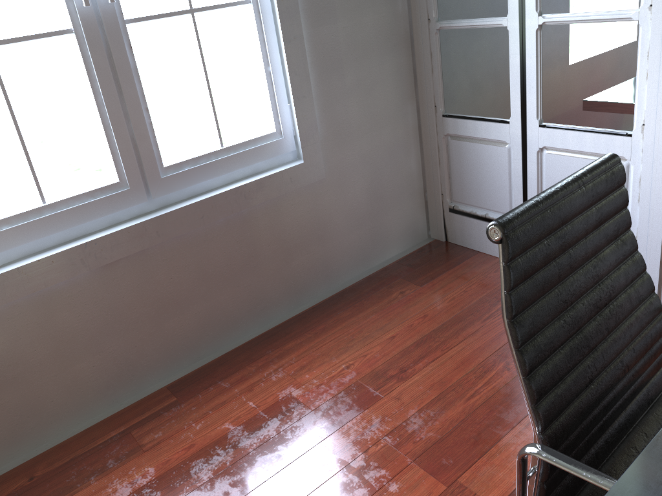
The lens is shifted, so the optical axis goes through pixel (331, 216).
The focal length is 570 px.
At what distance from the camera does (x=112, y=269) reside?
2.19 m

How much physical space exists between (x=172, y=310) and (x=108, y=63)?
1.01m

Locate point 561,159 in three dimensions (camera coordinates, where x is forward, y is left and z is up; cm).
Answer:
(249, -100, 25)

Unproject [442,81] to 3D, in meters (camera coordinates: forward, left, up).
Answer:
(2.86, -0.56, 0.67)

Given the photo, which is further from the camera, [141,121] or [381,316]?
[381,316]

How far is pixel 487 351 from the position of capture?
2270mm

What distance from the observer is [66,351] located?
84.3 inches

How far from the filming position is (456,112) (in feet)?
9.37

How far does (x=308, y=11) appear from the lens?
2486 mm

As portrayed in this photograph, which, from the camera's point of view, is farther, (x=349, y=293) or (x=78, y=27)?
(x=349, y=293)

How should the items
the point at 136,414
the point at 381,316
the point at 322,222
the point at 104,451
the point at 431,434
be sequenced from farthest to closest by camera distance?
the point at 322,222 → the point at 381,316 → the point at 136,414 → the point at 104,451 → the point at 431,434

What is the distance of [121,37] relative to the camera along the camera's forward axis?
6.85 feet

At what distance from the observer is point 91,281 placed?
2143 millimetres

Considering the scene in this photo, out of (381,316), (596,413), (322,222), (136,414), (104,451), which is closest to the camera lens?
(596,413)

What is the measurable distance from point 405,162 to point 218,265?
117 centimetres

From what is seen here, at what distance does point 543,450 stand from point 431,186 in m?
2.26

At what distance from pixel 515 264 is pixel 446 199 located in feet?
7.09

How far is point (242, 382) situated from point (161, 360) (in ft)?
1.22

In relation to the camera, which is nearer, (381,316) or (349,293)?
(381,316)

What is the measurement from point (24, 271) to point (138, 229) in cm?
41

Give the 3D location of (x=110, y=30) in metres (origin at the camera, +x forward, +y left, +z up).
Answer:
(2.06, 0.79, 0.67)

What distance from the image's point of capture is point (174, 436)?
2.08 meters

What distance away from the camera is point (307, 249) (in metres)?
2.77
